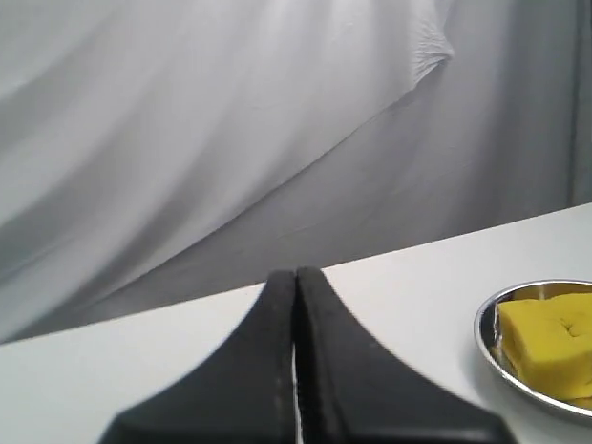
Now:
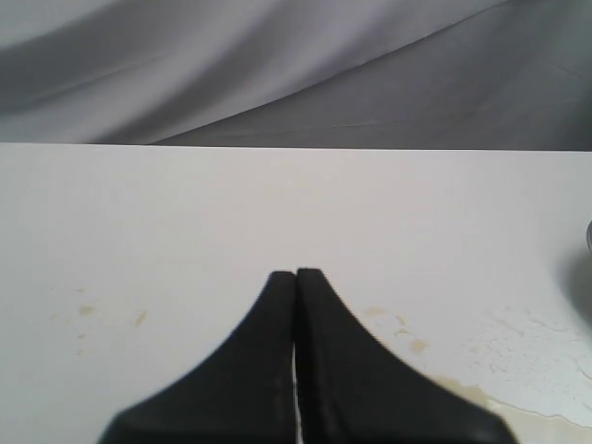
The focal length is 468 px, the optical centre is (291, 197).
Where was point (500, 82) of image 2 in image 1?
[399, 170]
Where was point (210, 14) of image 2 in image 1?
[142, 175]
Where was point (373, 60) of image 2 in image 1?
[291, 177]
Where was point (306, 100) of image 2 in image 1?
[242, 222]
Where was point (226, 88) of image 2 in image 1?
[169, 230]
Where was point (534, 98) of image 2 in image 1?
[429, 176]
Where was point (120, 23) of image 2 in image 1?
[62, 201]
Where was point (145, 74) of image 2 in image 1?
[92, 237]
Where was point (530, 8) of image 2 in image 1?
[403, 111]
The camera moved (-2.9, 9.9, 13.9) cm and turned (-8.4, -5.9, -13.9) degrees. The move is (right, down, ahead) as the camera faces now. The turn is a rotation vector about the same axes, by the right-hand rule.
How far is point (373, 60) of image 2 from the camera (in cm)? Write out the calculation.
Match in image 1: (291, 177)
Lens distortion: small
Without the rotation = (291, 177) rotated by (8.4, 5.9, 13.9) degrees = (353, 114)
Shift in y = 114 - 60 = 54 px
Pixels from centre = 114 - 197 = -83 px
Depth = (focal length * move down - pixels from centre * move ahead) / shift = (468 * 9.9 - (-83) * 13.9) / 54 = (4633.2 - (-1153.7)) / 54 = 5786.9 / 54 = 107.2 cm
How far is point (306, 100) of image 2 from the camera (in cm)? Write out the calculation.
Match in image 1: (242, 222)
Lens distortion: small
Without the rotation = (242, 222) rotated by (8.4, 5.9, 13.9) degrees = (294, 147)
Shift in y = 147 - 100 = 47 px
Pixels from centre = 147 - 197 = -50 px
Depth = (focal length * move down - pixels from centre * move ahead) / shift = (468 * 9.9 - (-50) * 13.9) / 47 = (4633.2 - (-695)) / 47 = 5328.2 / 47 = 113.4 cm
